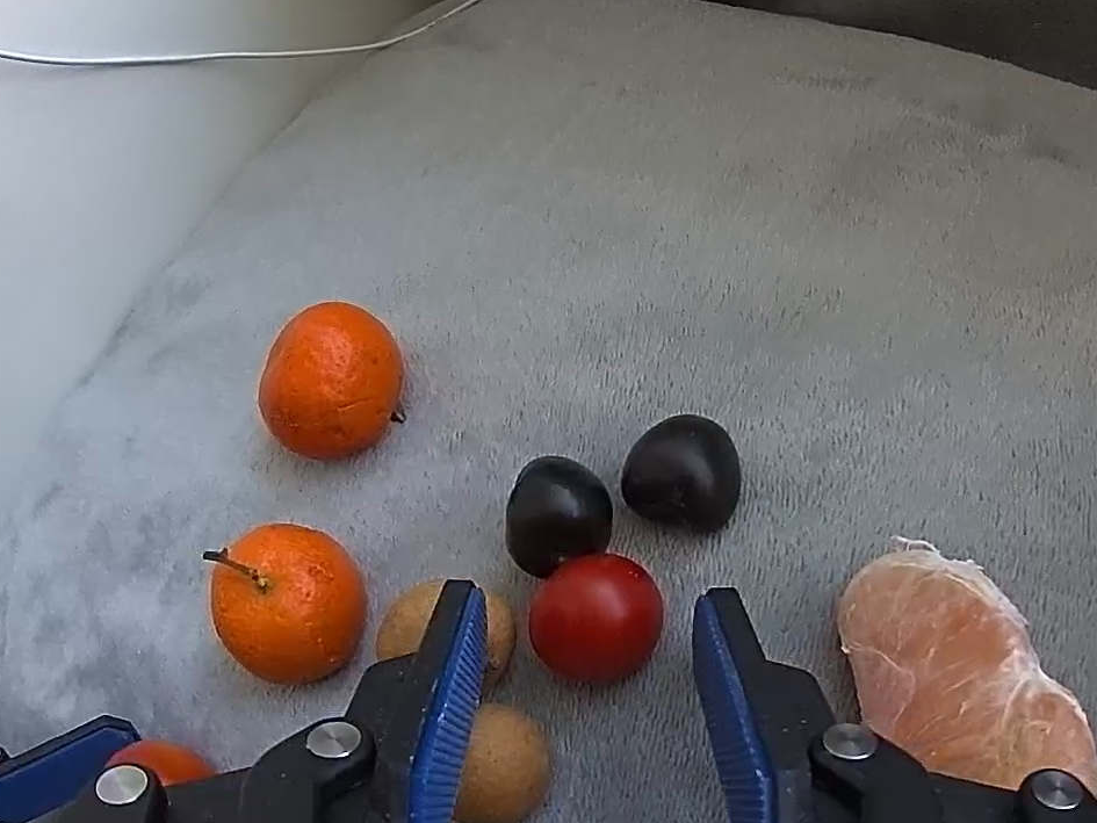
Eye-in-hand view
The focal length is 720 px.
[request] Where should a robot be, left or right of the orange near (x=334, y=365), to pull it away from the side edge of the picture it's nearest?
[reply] right
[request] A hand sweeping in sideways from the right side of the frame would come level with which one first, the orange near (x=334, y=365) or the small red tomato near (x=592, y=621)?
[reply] the small red tomato
